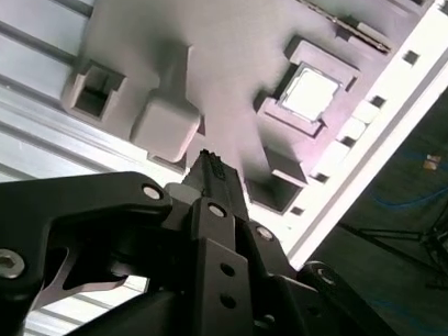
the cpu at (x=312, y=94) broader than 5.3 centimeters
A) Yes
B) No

B)

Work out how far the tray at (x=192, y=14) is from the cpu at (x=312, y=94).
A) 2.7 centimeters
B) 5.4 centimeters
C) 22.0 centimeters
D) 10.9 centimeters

D)

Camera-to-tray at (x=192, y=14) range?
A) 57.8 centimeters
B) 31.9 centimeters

B)

